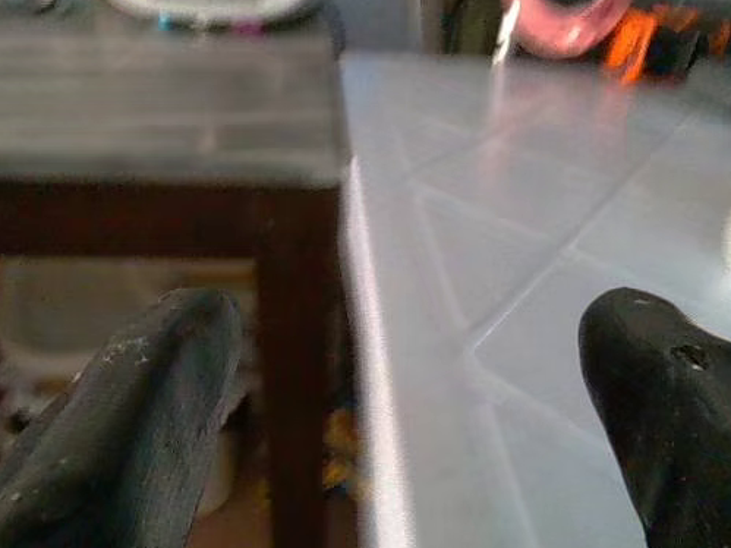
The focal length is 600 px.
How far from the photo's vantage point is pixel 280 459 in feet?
1.832

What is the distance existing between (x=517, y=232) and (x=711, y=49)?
440mm

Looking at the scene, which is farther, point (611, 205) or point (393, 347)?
point (611, 205)

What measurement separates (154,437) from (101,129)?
0.384 m

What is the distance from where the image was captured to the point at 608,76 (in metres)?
0.644

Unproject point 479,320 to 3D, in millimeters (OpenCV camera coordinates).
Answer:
(45, 18, 233)

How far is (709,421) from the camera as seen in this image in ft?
0.221

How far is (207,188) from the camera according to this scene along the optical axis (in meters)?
0.393

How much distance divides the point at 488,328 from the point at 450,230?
0.086 metres

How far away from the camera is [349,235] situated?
1.063 feet

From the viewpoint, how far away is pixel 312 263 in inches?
17.22

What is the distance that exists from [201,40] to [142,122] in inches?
11.35

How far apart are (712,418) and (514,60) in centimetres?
68.4

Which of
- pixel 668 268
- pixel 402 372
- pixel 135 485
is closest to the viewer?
pixel 135 485

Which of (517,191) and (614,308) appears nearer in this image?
(614,308)

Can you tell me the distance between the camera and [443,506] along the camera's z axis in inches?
6.14

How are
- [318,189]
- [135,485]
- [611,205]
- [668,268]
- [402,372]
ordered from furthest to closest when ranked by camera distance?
[318,189]
[611,205]
[668,268]
[402,372]
[135,485]

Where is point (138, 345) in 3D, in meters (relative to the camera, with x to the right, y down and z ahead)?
(-0.028, 0.009, 0.075)

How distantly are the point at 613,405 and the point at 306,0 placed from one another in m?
0.688

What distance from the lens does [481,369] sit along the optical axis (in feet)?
0.678

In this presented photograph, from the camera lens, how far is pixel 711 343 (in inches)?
3.04

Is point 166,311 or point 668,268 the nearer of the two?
point 166,311

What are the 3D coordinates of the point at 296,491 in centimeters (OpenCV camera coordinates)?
(-6.8, 21.6, 58.7)
